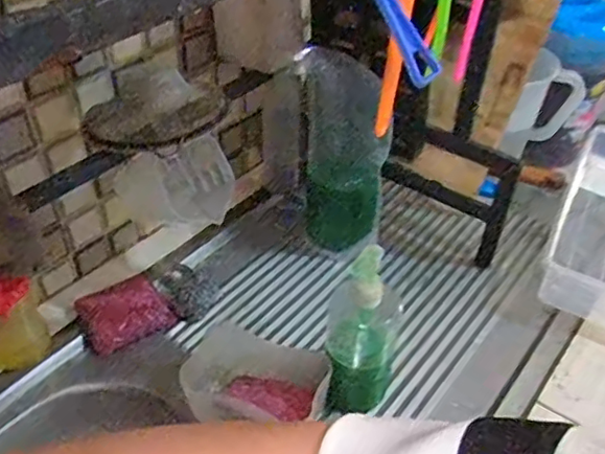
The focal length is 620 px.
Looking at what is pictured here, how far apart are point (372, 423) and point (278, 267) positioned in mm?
531

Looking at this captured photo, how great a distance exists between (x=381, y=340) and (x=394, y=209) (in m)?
0.32

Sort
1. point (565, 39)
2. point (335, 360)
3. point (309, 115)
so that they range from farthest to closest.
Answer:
point (565, 39) → point (309, 115) → point (335, 360)

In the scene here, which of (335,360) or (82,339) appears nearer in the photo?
(335,360)

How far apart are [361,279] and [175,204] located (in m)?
0.30

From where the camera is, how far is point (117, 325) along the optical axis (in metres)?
0.71

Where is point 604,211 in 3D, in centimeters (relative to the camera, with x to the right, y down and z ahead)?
(44.2, -2.2, 93.2)

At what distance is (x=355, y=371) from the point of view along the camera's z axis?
0.62 m

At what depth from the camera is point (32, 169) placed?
25.49 inches

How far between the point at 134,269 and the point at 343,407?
1.085ft

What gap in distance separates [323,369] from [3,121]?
0.40m

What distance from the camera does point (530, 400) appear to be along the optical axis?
662 mm

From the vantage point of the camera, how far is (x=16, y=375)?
67.9 centimetres

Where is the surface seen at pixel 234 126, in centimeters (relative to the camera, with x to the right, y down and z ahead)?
(-9.8, -14.5, 90.0)

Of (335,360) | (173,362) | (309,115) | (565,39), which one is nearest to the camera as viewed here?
(335,360)

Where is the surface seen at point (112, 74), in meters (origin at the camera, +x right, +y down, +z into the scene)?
(-0.209, -0.167, 0.683)

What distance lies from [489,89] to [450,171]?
0.362ft

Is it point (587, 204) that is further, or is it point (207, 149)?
point (587, 204)

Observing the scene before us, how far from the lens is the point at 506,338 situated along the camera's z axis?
2.500 ft

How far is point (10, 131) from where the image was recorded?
61.2cm

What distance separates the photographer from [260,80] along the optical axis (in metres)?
0.78

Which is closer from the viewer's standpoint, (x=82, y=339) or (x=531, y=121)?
(x=82, y=339)

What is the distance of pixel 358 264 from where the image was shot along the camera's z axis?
58.3cm
